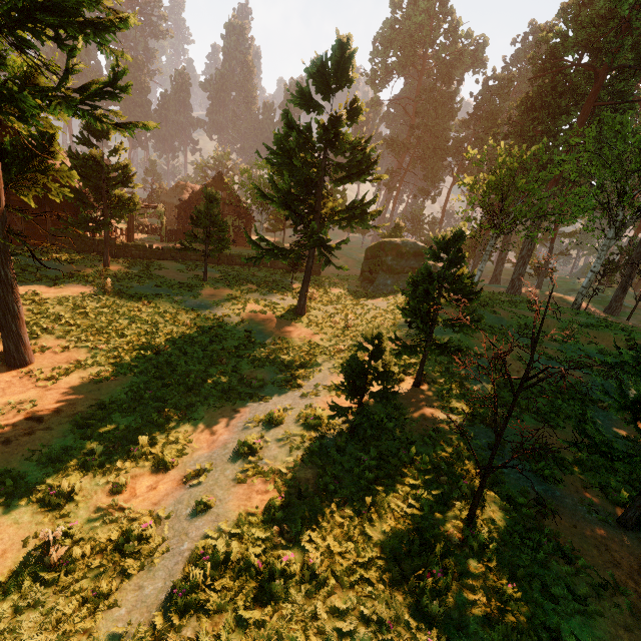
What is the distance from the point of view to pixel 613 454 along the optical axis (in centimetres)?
754

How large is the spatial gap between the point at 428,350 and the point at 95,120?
40.3 feet

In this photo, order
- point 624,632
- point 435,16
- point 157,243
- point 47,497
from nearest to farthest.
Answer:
point 624,632
point 47,497
point 157,243
point 435,16

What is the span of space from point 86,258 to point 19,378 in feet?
44.2

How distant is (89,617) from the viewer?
5.22 metres

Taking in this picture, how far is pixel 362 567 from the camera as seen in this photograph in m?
6.12

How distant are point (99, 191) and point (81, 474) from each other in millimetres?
19361

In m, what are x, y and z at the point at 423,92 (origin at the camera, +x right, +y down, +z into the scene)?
(16.22, -35.99, 50.62)

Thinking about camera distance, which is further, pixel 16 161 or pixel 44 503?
pixel 16 161

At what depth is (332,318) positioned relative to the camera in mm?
20594

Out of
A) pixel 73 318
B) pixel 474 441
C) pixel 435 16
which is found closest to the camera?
pixel 474 441

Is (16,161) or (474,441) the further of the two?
(16,161)

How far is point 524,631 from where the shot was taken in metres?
5.23

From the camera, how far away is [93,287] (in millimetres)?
17703

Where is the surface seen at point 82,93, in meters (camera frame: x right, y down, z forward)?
(-6.89, -6.57, 9.29)

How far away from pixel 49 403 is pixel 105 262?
13.6 m

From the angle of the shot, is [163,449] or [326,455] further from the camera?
[163,449]

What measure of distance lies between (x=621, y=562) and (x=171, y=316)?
60.2 feet

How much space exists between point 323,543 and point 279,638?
5.49 feet

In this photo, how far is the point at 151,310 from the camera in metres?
16.9

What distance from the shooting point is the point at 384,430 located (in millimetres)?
10156

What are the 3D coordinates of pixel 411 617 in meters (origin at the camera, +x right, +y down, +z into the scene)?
(1.52, 4.98, 5.38)

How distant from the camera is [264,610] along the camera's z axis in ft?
17.0
